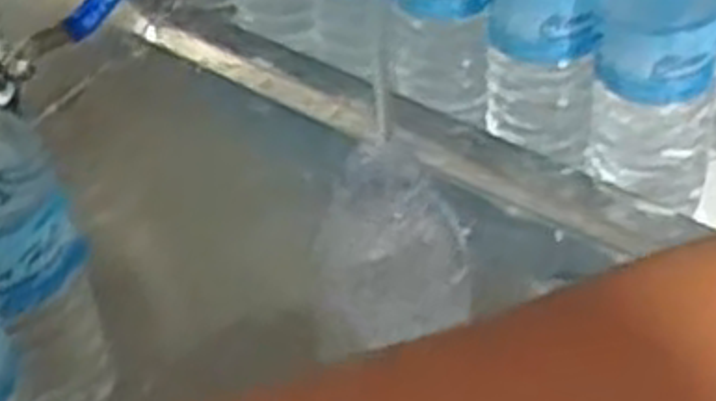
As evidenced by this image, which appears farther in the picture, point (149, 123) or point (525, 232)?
point (149, 123)

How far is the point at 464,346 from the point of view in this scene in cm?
39.0

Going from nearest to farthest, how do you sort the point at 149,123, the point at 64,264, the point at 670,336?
the point at 670,336
the point at 64,264
the point at 149,123

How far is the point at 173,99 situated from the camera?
80.6cm

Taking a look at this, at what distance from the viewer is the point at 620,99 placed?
69.2 cm

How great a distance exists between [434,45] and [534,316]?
38.9 centimetres

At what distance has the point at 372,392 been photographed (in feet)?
1.267

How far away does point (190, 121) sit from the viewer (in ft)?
2.623

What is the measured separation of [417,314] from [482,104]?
0.290 metres

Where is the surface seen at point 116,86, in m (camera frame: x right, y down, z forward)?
(-0.142, -0.067, 0.799)

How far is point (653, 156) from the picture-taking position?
758 millimetres

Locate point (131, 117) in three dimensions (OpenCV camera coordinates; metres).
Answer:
(-0.131, -0.048, 0.789)

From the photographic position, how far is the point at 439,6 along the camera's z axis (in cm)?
72.5

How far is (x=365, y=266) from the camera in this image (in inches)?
19.41

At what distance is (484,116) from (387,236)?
30.3 centimetres

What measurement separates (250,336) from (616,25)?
1.020 ft

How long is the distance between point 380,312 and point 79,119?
33.0 cm

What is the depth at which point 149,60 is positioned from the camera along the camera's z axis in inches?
32.68

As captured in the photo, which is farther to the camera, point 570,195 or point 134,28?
point 134,28

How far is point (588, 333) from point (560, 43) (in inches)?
13.29

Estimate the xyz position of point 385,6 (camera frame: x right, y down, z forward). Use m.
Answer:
(0.015, -0.107, 0.752)

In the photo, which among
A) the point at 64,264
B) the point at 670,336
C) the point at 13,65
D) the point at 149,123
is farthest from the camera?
the point at 149,123

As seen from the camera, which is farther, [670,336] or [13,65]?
[13,65]
